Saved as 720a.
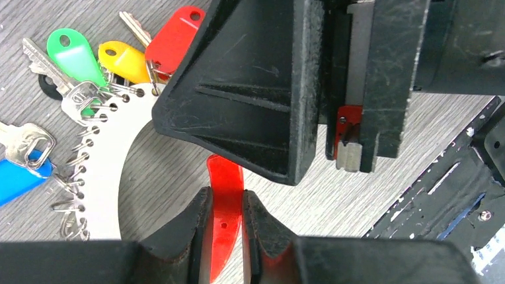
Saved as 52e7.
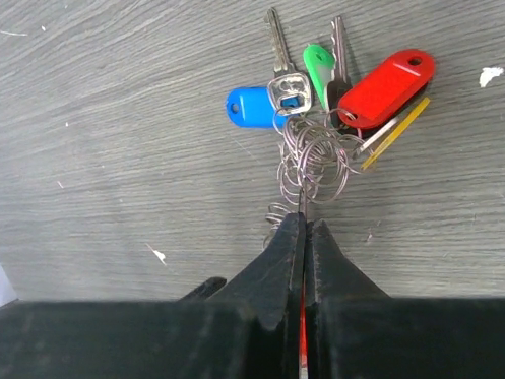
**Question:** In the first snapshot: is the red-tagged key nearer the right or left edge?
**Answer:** left

